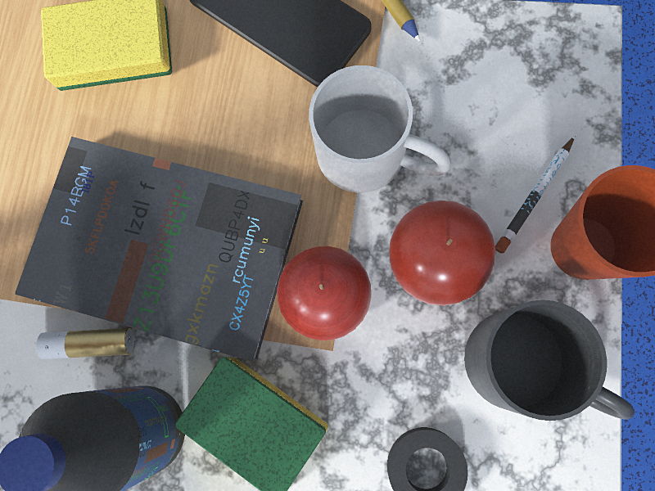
How far does the camera sit from the bottle located at (94,441)? (Unit: meters) No need to be exact.
Answer: approx. 0.35 m
How far does the camera sit from the pencil located at (534,197)? (Unit: meters) No need to be exact.
Answer: approx. 0.50 m
How far does the camera sit from the spot at (74,250)? (Unit: meters) No need to be exact.
Answer: approx. 0.50 m
How far does the camera sit from the battery located at (85,343)? (Unit: meters) No need to be exact.
Answer: approx. 0.48 m
How far does the camera sit from the spot at (29,338)? (Unit: meters) No need to be exact.
Answer: approx. 0.51 m
How far does the camera sit from the spot at (171,313)? (Unit: meters) No need to be exact.
Answer: approx. 0.48 m
